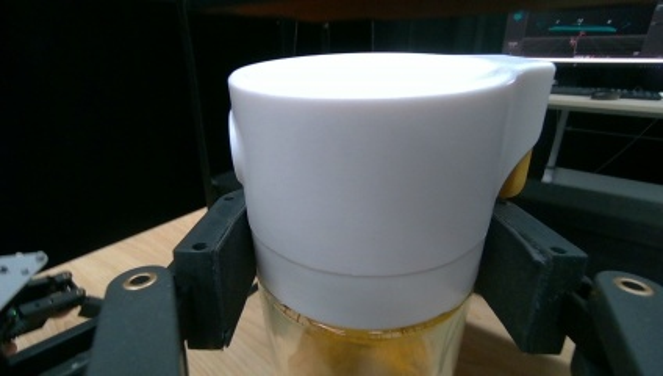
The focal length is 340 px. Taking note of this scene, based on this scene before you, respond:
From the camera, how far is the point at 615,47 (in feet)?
4.255

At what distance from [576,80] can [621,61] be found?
168mm

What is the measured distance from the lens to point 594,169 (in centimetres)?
149.6

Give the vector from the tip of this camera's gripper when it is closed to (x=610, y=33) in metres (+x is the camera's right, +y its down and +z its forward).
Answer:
(1.063, -0.596, 1.183)

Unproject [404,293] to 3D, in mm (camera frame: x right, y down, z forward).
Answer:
(15, 21, 68)

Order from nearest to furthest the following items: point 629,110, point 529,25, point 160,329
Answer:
point 160,329 < point 629,110 < point 529,25

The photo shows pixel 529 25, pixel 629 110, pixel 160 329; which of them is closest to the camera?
pixel 160 329

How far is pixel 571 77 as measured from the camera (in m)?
1.455

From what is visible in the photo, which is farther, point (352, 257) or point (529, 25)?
point (529, 25)

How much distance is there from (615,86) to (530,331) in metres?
1.774

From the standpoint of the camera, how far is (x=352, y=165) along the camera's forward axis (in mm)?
57

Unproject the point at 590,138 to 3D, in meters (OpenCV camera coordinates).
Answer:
(1.137, -0.215, 1.478)

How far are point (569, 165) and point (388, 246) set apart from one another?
72.54 inches

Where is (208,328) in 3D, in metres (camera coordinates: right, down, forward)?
(-0.026, 0.030, 0.073)

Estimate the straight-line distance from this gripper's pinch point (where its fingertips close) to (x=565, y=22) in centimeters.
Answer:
170.9

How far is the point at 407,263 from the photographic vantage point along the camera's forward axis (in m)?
0.065

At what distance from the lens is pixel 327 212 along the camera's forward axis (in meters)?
0.062

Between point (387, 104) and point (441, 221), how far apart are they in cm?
2.5

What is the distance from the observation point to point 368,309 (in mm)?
69

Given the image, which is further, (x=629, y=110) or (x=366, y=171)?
(x=629, y=110)

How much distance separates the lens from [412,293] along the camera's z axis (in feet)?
0.226

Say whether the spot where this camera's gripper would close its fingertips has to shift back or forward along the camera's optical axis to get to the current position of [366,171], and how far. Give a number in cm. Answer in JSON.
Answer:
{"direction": "back", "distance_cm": 5.5}

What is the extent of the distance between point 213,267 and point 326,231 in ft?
0.082

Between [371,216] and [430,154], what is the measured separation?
0.59 inches

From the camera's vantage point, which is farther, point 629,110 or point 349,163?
point 629,110

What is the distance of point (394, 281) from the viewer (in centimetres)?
6.7

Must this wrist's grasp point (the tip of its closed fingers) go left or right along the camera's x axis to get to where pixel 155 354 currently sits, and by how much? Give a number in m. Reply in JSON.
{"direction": "left", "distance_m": 0.035}
